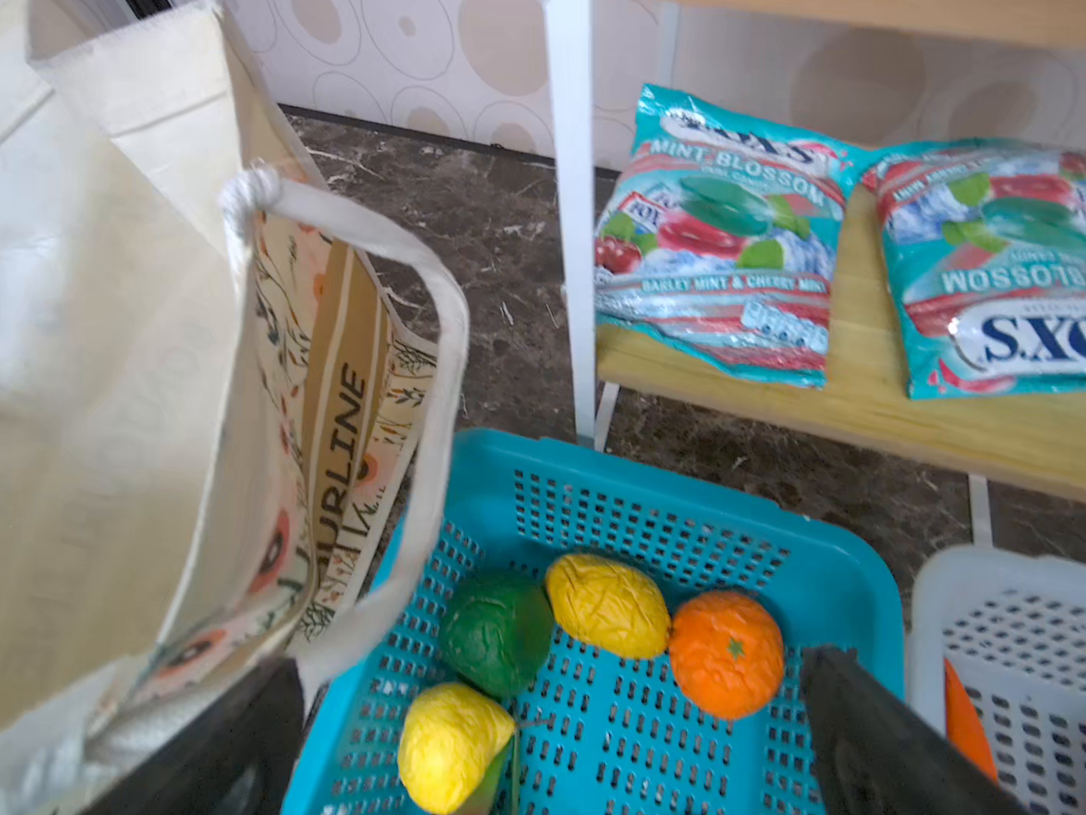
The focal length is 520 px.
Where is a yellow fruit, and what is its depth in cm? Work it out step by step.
Position in the image: (607, 602)
Edges: (546, 580), (668, 629)
Span in pixels = √((668 − 546)² + (629 − 580)²) = 131 px
Actual span ≈ 7.9 cm
Distance = focal length × actual span ÷ span in pixels = 520 × 7.9 ÷ 131 = 31.4 cm
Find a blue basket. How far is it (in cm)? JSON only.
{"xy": [638, 771], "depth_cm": 31.3}
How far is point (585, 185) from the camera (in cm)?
16.9
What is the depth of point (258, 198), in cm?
17.4
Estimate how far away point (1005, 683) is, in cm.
32.1
